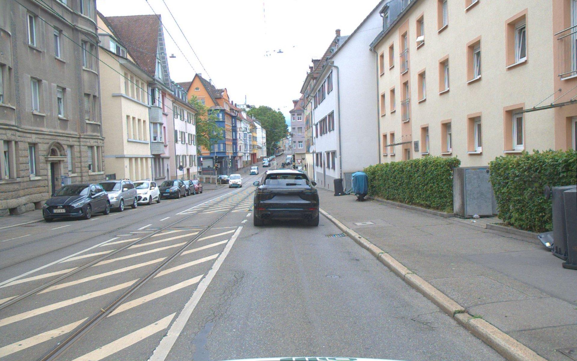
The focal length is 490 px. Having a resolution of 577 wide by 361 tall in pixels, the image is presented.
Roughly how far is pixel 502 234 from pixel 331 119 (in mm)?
29445

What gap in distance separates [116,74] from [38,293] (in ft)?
111

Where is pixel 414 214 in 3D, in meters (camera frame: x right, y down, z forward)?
(3.77, 1.09, 15.14)

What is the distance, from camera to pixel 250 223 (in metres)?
15.4

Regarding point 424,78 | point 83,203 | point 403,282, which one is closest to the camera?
point 403,282

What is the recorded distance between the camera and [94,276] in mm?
7908

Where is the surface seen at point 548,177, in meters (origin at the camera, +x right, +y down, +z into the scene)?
(4.50, 0.00, 8.54)

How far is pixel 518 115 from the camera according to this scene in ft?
51.6

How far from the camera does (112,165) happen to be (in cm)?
3810

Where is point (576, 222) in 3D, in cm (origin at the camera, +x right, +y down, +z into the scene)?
(368, 55, 631)

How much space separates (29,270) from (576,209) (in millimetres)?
8864

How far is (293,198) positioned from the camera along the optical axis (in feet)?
44.9

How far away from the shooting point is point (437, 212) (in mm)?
14515

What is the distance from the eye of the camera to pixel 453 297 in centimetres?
561

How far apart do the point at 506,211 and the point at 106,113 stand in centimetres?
3391

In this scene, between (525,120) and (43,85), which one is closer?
(525,120)

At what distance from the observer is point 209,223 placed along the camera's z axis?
1635 centimetres

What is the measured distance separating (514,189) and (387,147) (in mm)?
24010

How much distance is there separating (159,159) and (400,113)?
29.8 metres

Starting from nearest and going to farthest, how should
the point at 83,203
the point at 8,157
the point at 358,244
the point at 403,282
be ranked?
the point at 403,282 → the point at 358,244 → the point at 83,203 → the point at 8,157

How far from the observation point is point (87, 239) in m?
13.4

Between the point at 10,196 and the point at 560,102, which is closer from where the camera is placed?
the point at 560,102

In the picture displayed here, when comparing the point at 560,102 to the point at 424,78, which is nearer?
the point at 560,102
